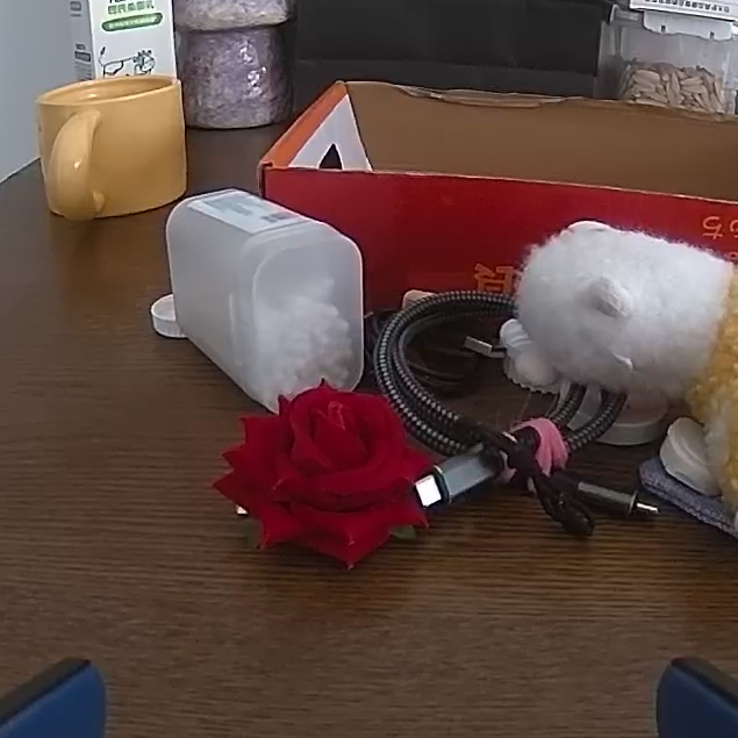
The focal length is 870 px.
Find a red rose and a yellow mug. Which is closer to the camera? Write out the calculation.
Red rose: pixel (328, 471), depth: about 24.2 cm
Yellow mug: pixel (108, 135), depth: about 48.3 cm
Depths: 24.2 < 48.3
Closer: red rose
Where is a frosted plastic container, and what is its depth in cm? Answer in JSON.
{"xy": [263, 282], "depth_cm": 28.9}
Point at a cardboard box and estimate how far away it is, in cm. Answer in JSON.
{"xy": [444, 188], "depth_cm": 33.3}
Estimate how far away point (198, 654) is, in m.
0.219
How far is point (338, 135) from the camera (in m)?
0.479
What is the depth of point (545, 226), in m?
0.338
